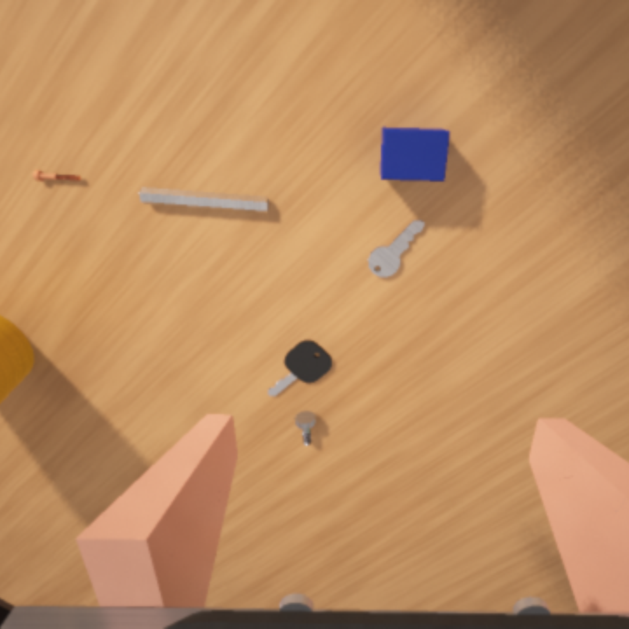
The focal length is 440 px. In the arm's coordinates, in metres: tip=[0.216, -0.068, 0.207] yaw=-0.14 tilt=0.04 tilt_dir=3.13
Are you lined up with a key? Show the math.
Key: at (393, 250)
Spot straight below the gripper: (375, 258)
Gap right in the image ≈ 0.010 m
Gap up in the image ≈ 0.005 m
Image right, in the arm's axes = (cos(yaw), sin(yaw)) = (cos(-0.14), sin(-0.14)) = (0.990, -0.140)
Image up, in the arm's axes = (-sin(yaw), cos(yaw)) = (0.140, 0.990)
Move = gap right × image right + gap up × image up = 0.010 × (0.990, -0.140) + 0.005 × (0.140, 0.990) = (0.011, 0.004) m
Goal = tip + move = (0.216, -0.068) + (0.011, 0.004) = (0.227, -0.064) m
Distance to move = √(0.011² + 0.004²) = 0.012 m
Lined up (within 0.02 m)? 0.012 < 0.02, so yes
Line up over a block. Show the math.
Block: at (414, 154)
Spot straight below the gripper: (375, 258)
Gap right in the image ≈ 0.016 m
Gap up in the image ≈ 0.060 m
Image right, in the arm's axes = (cos(yaw), sin(yaw)) = (cos(-0.14), sin(-0.14)) = (0.990, -0.140)
Image up, in the arm's axes = (-sin(yaw), cos(yaw)) = (0.140, 0.990)
Move = gap right × image right + gap up × image up = 0.016 × (0.990, -0.140) + 0.060 × (0.140, 0.990) = (0.024, 0.057) m
Goal = tip + move = (0.216, -0.068) + (0.024, 0.057) = (0.240, -0.011) m
Distance to move = √(0.024² + 0.057²) = 0.062 m
Lined up before moving (within 0.02 m)? 0.062 ≥ 0.02, so no
